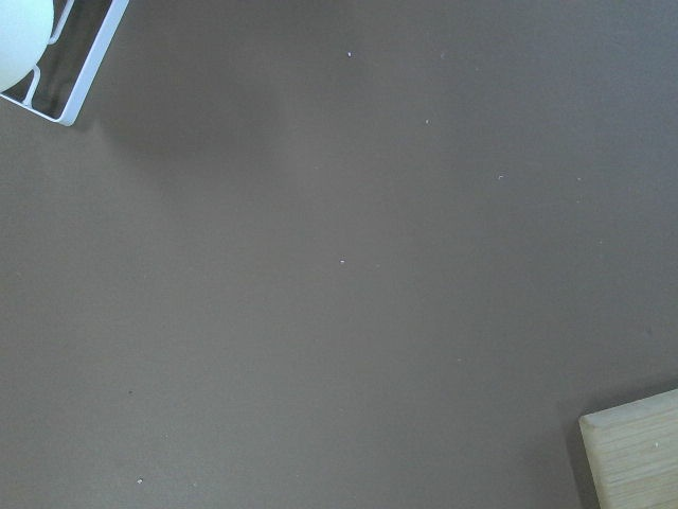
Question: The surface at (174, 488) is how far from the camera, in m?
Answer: It's roughly 0.333 m from the lens.

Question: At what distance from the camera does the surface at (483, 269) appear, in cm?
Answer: 32.3 cm.

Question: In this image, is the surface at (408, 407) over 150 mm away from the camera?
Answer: yep

